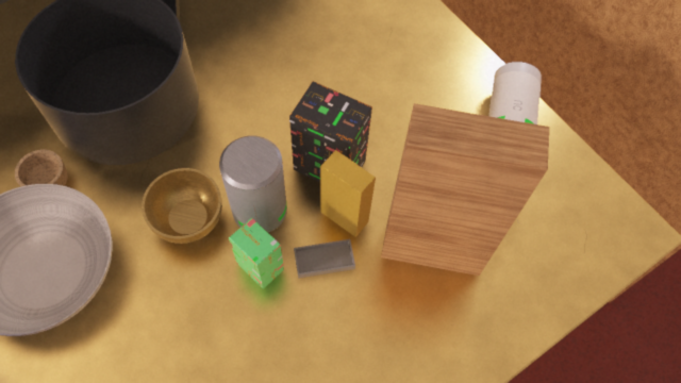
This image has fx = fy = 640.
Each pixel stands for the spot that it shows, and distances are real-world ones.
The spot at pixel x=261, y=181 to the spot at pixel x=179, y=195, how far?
16.2 cm.
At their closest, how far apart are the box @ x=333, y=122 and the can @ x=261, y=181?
3.6 cm.
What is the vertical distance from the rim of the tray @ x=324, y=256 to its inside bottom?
0.8 cm.
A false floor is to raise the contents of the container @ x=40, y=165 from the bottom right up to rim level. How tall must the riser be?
2.1 cm.
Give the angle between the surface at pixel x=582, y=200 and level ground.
0 degrees.
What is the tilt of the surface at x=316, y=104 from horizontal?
0 degrees.
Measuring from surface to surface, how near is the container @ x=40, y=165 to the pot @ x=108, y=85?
1.8 cm.
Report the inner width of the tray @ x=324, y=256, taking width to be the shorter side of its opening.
3.0 cm.
